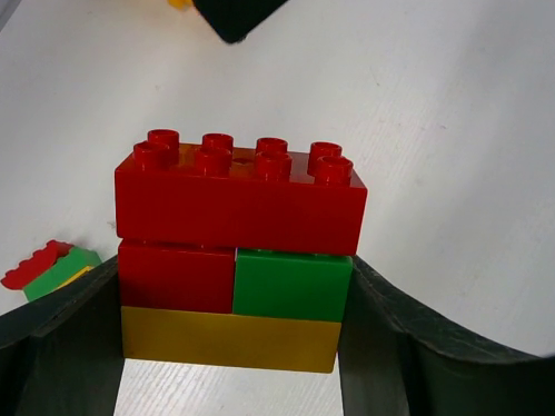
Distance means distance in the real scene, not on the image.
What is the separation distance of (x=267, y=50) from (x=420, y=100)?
0.15 metres

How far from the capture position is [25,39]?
467 mm

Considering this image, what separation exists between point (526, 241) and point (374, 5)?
0.25m

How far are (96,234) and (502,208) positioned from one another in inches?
14.04

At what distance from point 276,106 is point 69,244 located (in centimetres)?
23.4

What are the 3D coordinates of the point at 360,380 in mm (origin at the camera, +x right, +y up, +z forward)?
(19, -40, 102)

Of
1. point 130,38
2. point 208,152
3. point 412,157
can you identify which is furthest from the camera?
point 130,38

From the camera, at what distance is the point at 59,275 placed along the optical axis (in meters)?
0.36

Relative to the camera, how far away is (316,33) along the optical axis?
1.372 ft

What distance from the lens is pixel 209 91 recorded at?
420 millimetres

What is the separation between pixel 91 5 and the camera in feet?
1.52

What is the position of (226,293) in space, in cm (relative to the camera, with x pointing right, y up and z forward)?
(-1.4, -2.4, 12.0)

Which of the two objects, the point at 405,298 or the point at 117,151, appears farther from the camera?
the point at 117,151

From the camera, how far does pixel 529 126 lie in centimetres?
37.3

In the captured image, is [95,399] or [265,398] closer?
[95,399]

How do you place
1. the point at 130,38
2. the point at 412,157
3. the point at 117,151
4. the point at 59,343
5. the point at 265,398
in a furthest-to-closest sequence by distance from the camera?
the point at 130,38, the point at 117,151, the point at 412,157, the point at 265,398, the point at 59,343

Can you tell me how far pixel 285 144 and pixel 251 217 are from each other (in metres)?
0.03

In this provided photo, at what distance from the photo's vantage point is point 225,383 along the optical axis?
35.8 centimetres

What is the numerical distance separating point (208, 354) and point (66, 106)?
1.312 feet

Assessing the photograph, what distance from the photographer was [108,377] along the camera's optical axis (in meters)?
0.11

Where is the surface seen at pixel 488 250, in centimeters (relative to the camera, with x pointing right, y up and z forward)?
(16.7, -3.4, 35.5)

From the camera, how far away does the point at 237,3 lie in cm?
8.1

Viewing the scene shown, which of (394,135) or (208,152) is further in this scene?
(394,135)
